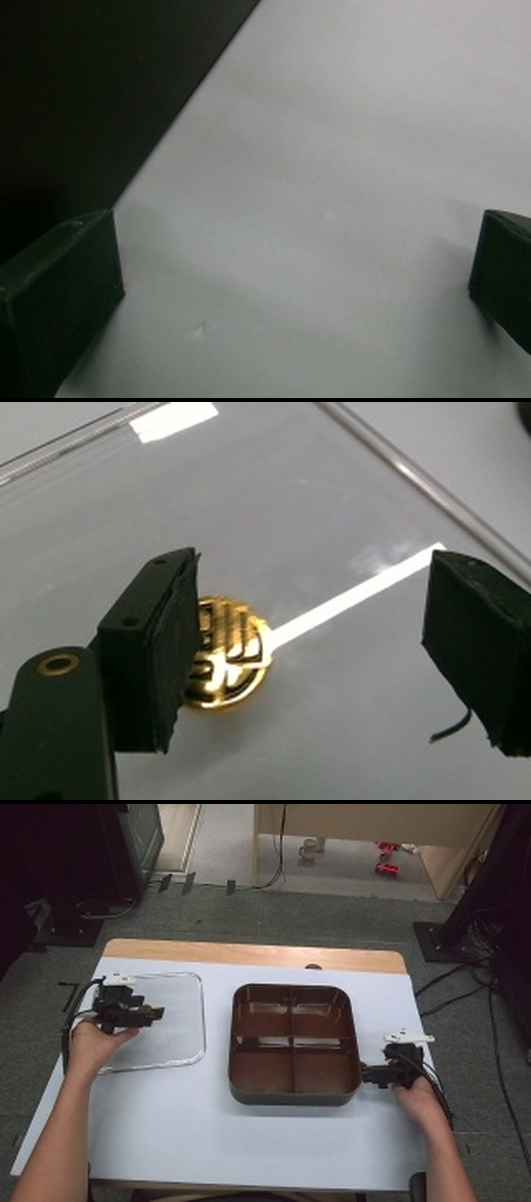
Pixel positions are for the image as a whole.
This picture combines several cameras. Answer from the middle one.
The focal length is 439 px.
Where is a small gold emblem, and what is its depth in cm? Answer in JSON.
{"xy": [236, 651], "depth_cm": 13.3}
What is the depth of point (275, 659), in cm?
15.8
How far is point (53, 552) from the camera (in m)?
0.172
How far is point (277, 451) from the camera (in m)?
0.207
